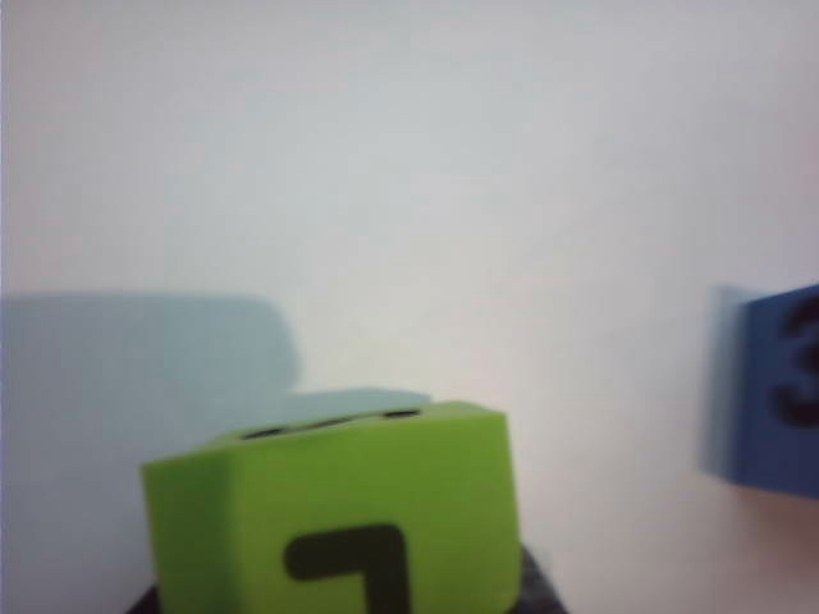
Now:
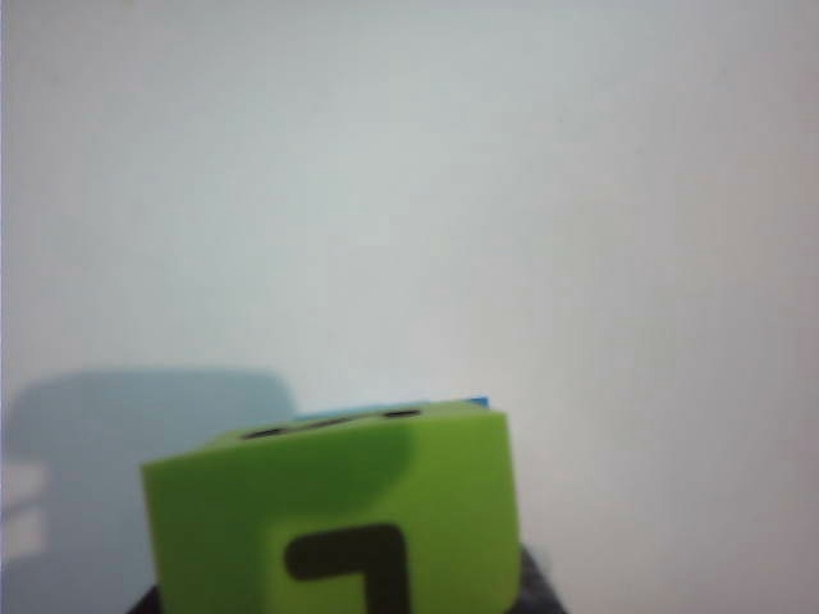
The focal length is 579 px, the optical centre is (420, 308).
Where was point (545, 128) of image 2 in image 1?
out of view
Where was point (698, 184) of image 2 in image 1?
out of view
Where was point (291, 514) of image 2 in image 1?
moved
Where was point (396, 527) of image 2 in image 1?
moved
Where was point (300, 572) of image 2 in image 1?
on the gripper
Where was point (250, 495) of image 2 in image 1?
moved
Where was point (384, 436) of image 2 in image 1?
moved
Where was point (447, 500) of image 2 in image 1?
moved
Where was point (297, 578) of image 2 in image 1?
on the gripper
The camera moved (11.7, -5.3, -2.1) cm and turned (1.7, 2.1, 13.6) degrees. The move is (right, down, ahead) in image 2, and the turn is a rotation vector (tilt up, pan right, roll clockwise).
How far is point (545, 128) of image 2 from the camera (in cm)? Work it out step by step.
In image 1: out of view, so can't triangulate
Depth ~ 22.9 cm
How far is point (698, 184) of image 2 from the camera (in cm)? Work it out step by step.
In image 1: out of view, so can't triangulate
Depth ~ 23.3 cm
